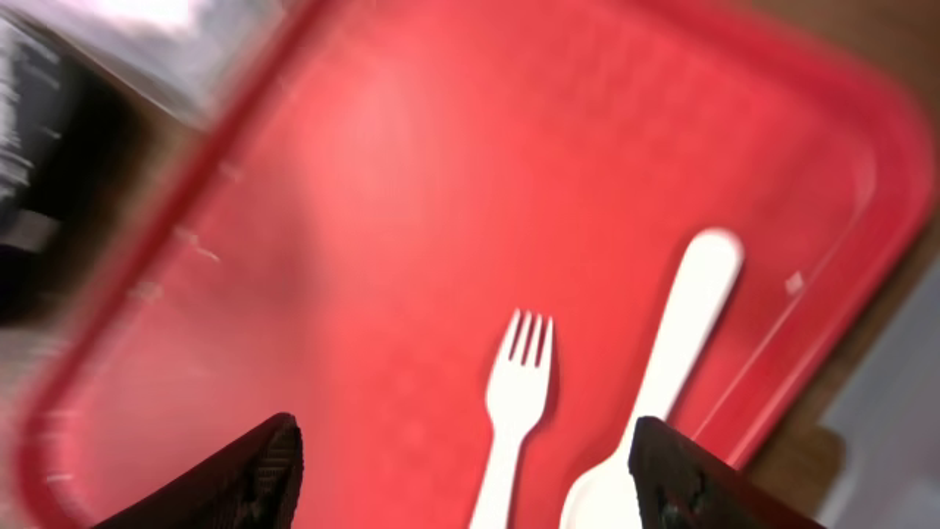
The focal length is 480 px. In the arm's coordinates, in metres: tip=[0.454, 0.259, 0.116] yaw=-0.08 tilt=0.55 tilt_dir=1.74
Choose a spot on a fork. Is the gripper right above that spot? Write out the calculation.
Fork: at (517, 390)
Spot straight below the gripper: (506, 369)
Offset right in the image ≈ 0.005 m
Offset up in the image ≈ -0.009 m
Image right, in the arm's axes = (cos(yaw), sin(yaw)) = (cos(-0.08), sin(-0.08)) = (0.997, -0.080)
Image up, in the arm's axes = (-sin(yaw), cos(yaw)) = (0.080, 0.997)
Move = offset right × image right + offset up × image up = 0.005 × (0.997, -0.080) + (-0.009) × (0.080, 0.997) = (0.004, -0.009) m
Target = tip + move = (0.454, 0.259) + (0.004, -0.009) = (0.458, 0.250) m
Length of the move = √(0.004² + (-0.009)²) = 0.010 m
Lined up (within 0.02 m)? 0.010 < 0.02, so yes
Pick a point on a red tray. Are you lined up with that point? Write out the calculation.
Red tray: at (475, 159)
Spot straight below the gripper: (506, 369)
Offset right in the image ≈ -0.016 m
Offset up in the image ≈ 0.099 m
Image right, in the arm's axes = (cos(yaw), sin(yaw)) = (cos(-0.08), sin(-0.08)) = (0.997, -0.080)
Image up, in the arm's axes = (-sin(yaw), cos(yaw)) = (0.080, 0.997)
Move = offset right × image right + offset up × image up = -0.016 × (0.997, -0.080) + 0.099 × (0.080, 0.997) = (-0.008, 0.100) m
Target = tip + move = (0.454, 0.259) + (-0.008, 0.100) = (0.446, 0.359) m
Length of the move = √((-0.008)² + 0.100²) = 0.100 m
Lined up (within 0.02 m)? 0.100 ≥ 0.02, so no
